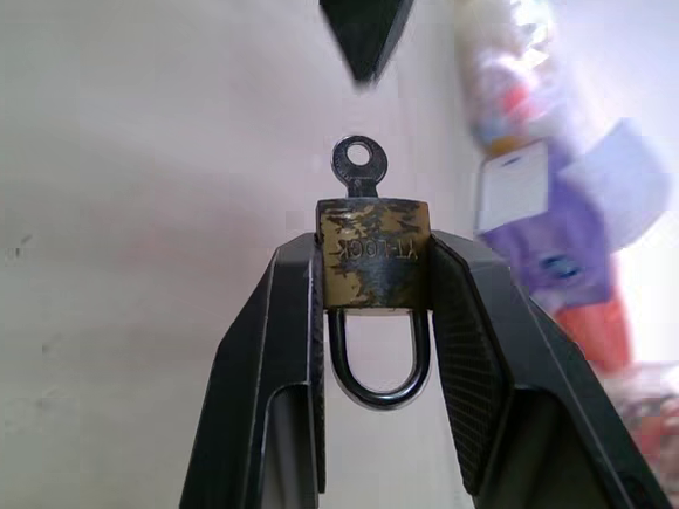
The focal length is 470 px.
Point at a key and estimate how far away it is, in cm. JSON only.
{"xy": [356, 165], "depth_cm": 10.3}
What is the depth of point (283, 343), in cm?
6.4
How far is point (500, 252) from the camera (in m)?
0.343
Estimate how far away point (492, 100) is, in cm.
38.5
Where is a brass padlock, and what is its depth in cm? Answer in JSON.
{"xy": [376, 253], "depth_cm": 9.0}
